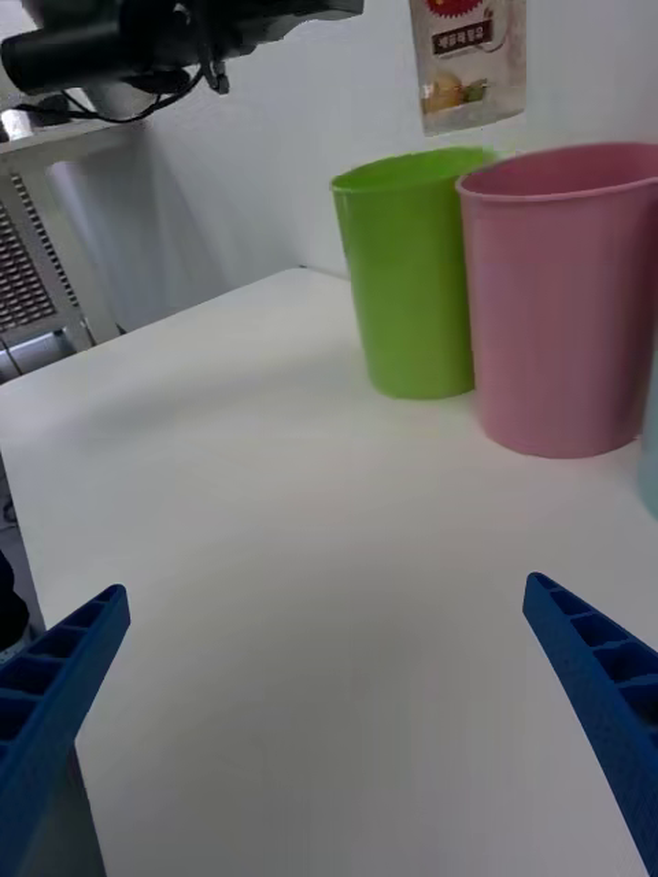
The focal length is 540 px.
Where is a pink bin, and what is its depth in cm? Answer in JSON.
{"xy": [568, 302], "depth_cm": 37.1}
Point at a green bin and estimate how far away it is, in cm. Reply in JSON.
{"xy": [409, 274], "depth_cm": 48.9}
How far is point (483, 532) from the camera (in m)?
0.408
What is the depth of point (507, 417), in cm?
46.6
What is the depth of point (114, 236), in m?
1.937
